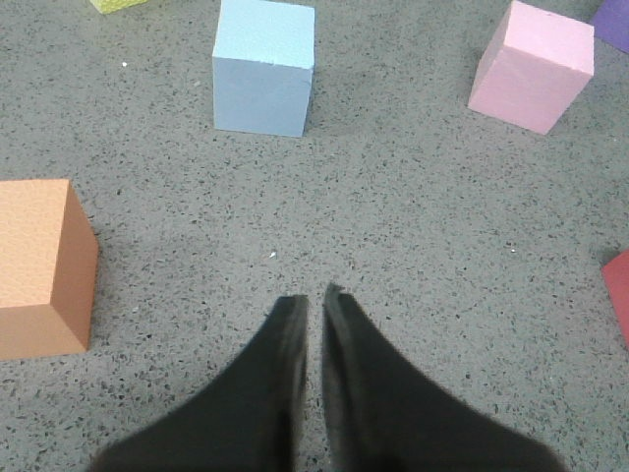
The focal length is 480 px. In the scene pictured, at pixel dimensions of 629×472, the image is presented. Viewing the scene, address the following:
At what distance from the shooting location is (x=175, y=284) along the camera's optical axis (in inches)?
10.22

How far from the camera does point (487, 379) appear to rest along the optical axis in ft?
0.842

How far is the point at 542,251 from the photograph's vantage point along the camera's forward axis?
308 mm

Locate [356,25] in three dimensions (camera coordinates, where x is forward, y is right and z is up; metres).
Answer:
(0.412, 0.035, 0.161)

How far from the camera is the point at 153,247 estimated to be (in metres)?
0.270

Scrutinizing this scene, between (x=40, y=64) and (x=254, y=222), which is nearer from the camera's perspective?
(x=254, y=222)

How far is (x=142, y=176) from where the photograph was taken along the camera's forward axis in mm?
295

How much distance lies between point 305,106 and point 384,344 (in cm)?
23.6

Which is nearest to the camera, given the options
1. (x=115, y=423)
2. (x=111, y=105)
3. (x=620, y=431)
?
(x=115, y=423)

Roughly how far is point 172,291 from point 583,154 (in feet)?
1.011

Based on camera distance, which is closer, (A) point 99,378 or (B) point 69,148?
(A) point 99,378

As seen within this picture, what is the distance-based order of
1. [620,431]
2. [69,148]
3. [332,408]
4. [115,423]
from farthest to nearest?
1. [69,148]
2. [620,431]
3. [115,423]
4. [332,408]

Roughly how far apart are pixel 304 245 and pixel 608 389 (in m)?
0.184

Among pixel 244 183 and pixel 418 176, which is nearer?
pixel 244 183

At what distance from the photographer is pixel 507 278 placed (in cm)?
29.3

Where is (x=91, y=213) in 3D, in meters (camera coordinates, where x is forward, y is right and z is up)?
(0.276, -0.127, 0.000)

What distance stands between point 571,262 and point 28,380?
0.309 m

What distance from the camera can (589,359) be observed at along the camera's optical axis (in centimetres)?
27.1

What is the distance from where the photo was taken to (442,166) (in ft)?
1.103

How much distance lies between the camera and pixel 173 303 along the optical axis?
25.4 centimetres

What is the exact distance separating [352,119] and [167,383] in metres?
0.214

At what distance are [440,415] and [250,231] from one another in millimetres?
226

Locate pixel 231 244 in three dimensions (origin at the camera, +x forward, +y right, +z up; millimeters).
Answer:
(278, -48, -18)
